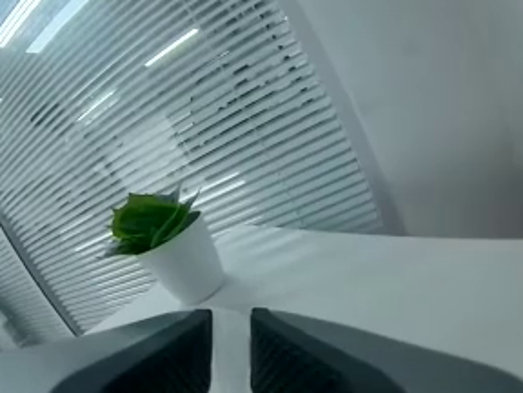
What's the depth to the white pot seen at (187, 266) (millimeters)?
337 mm.
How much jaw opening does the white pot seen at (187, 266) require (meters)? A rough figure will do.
Approximately 0.08 m.
